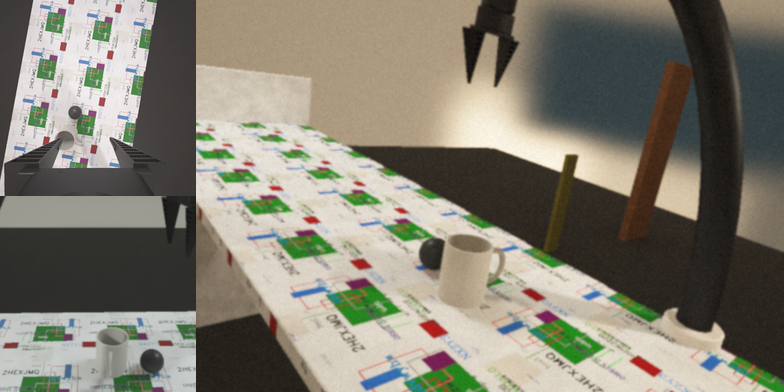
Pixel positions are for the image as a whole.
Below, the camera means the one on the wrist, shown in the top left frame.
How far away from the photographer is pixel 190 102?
142.4cm

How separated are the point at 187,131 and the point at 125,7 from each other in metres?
1.54

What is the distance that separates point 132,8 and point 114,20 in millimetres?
91

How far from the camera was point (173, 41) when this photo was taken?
1416 millimetres

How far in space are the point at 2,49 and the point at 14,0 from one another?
0.61 m

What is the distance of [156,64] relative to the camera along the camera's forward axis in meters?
1.39

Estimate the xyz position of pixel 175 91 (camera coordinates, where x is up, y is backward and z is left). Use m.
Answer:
(0.078, -1.408, -0.914)

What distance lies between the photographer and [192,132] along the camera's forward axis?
4.661 ft

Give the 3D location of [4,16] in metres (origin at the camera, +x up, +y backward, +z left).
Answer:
(0.970, -1.228, 1.117)

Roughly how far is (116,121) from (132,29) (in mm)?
406

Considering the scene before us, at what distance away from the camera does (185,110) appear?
4.649 ft

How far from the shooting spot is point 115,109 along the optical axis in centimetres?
48.6

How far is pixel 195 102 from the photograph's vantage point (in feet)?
4.69

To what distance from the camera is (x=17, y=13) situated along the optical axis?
1243mm

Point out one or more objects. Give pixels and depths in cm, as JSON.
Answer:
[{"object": "mug", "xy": [68, 137], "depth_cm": 46.2}, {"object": "ball", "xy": [75, 112], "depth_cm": 41.4}]
